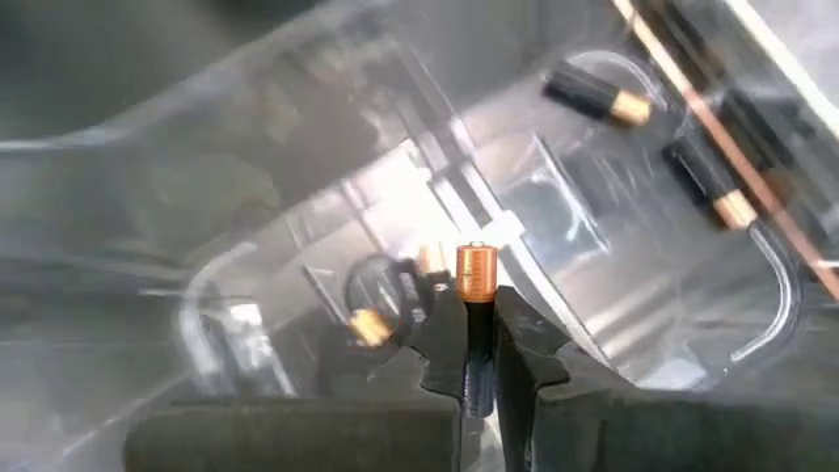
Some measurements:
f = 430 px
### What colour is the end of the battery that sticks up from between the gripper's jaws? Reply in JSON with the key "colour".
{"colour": "copper"}

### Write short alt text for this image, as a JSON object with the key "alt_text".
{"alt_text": "Wrist-camera view of a gripper holding a battery over a clear plastic tray with more batteries in it"}

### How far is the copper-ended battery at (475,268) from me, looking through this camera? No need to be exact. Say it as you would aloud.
Ten centimetres

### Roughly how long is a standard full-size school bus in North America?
About 35 to 45 feet

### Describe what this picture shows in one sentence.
A dark gripper holds a battery upright above a shiny, clear plastic container where several more batteries lie scattered.

